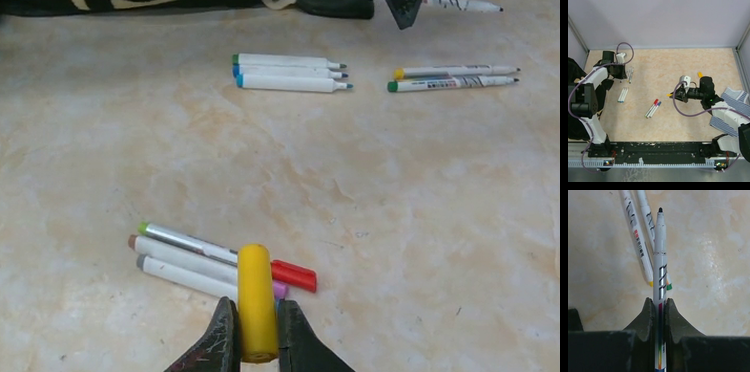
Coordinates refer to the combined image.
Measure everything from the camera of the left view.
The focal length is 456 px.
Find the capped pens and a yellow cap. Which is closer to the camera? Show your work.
Capped pens: pixel (198, 268), depth ≈ 32.6 cm
Yellow cap: pixel (257, 296), depth ≈ 13.6 cm
Depths: 13.6 < 32.6
Answer: yellow cap
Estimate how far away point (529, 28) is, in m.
0.503
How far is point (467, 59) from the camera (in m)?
0.472
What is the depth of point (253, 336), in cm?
12.7
